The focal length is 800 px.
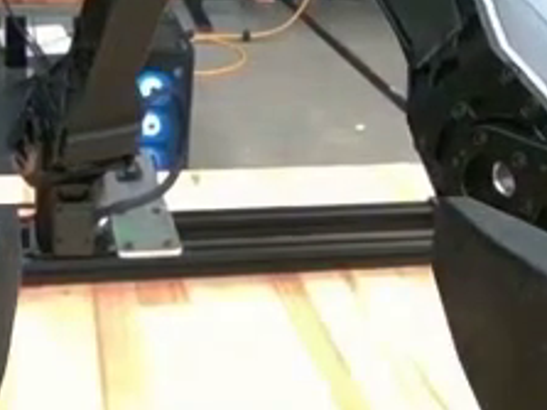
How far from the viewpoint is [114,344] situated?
21.68 inches

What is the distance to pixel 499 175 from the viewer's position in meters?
0.245

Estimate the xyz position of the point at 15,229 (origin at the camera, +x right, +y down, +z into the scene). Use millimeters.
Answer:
(-34, 3, 102)

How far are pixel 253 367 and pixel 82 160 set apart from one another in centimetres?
18.4

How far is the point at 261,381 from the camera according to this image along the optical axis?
537mm

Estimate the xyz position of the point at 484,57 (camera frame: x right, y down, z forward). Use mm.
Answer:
(63, -45, 249)

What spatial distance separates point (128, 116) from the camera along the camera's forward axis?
547 millimetres

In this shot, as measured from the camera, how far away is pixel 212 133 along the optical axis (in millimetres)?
2943

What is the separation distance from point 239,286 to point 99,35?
0.792ft

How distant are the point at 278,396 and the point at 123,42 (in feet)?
0.797

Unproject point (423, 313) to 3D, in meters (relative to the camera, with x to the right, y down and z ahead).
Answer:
(0.108, 0.078, 0.626)

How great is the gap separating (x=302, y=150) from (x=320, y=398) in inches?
93.73

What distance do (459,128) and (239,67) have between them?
341.6cm

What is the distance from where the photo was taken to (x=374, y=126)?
3.144 metres

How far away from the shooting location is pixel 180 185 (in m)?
0.753

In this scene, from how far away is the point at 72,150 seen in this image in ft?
1.790

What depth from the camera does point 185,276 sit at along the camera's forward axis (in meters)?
0.632
